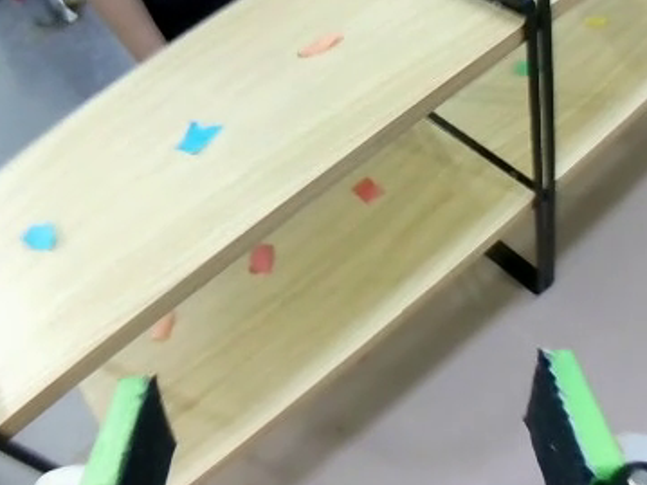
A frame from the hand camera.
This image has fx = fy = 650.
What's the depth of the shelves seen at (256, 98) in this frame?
The depth is 39.6 cm.
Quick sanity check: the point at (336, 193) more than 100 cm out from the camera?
no
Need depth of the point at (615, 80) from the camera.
I'd estimate 56.3 cm.
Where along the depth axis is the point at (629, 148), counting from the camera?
Roughly 70.4 cm from the viewpoint.
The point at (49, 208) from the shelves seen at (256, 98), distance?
They're about 15.1 cm apart.
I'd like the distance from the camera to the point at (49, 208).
Roughly 39.6 cm from the viewpoint.
